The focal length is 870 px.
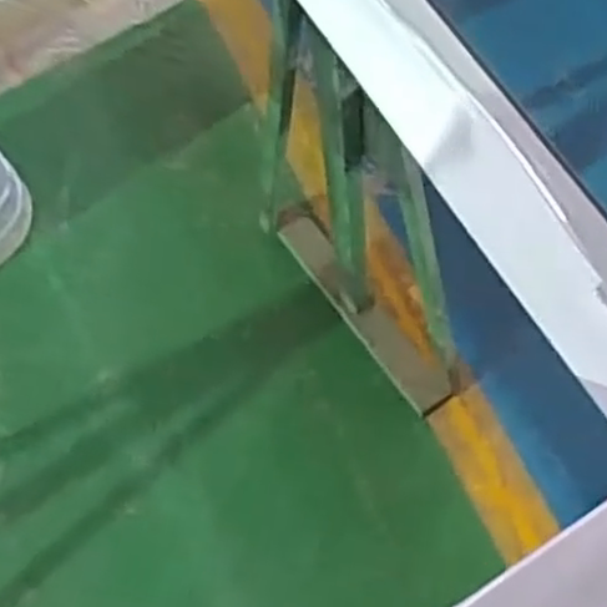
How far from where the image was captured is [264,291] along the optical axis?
163.7 centimetres

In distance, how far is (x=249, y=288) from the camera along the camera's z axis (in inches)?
64.27

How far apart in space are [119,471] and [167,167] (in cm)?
59.5

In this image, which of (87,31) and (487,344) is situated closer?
(87,31)

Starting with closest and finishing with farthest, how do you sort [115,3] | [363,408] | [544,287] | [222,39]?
[544,287]
[115,3]
[363,408]
[222,39]

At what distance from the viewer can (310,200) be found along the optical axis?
1.73 meters

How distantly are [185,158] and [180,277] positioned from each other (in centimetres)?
24.4

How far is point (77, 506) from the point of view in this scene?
1.48m

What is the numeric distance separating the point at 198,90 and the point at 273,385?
72.2 centimetres

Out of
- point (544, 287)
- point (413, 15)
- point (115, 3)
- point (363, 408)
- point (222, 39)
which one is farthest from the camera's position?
point (222, 39)

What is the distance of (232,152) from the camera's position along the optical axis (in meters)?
1.68

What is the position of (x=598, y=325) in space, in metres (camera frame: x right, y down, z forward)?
(0.165, 0.012, 0.472)

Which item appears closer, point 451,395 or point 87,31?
point 87,31

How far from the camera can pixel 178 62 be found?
6.009ft

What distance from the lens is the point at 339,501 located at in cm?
146.1

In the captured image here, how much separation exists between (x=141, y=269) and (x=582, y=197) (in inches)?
47.08

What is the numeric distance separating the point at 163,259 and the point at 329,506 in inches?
20.67

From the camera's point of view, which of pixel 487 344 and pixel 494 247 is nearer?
pixel 494 247

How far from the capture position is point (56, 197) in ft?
5.80

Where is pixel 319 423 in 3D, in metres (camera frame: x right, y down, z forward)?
(0.029, 0.203, 1.469)

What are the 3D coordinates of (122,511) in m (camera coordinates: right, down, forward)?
(-0.295, 0.346, 1.465)

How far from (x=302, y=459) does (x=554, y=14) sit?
1.12 m

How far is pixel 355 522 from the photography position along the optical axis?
146.1 centimetres
